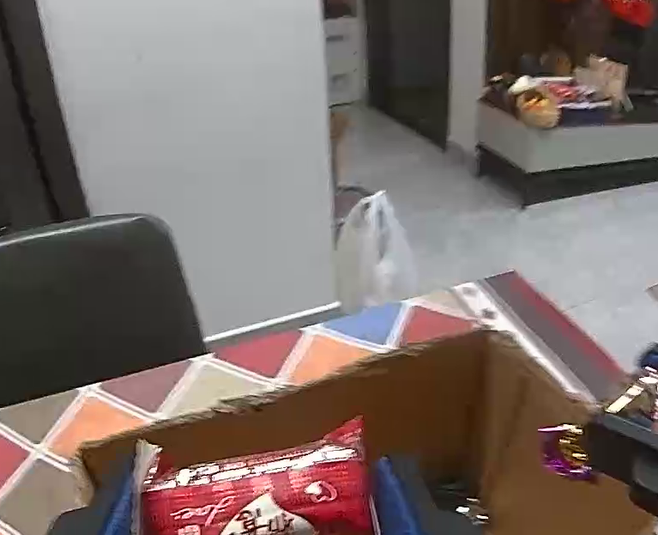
Check if the spot at (x=452, y=176) is closer to camera than the spot at (x=79, y=170). Answer yes or no.
no
what's the real distance the spot at (x=166, y=179) to the spot at (x=400, y=36)
(Unit: centimetres)
228.7 cm
From this vantage point, how far off is the spot at (x=490, y=285)? (Unit: centimetres)
56.0 cm
Order the spot at (x=166, y=179) and the spot at (x=622, y=498) by distance to the camera: which is closest?
the spot at (x=622, y=498)
So how far away from us is the spot at (x=400, y=36) in this picture? (Unit: centimetres)
294.5 cm
What is the depth value of the spot at (x=423, y=24)? (Unit: centimetres)
267.3 cm
How distant is the spot at (x=490, y=285) from the spot at (x=423, y=24)? (Unit: centimetres)
253.9 cm
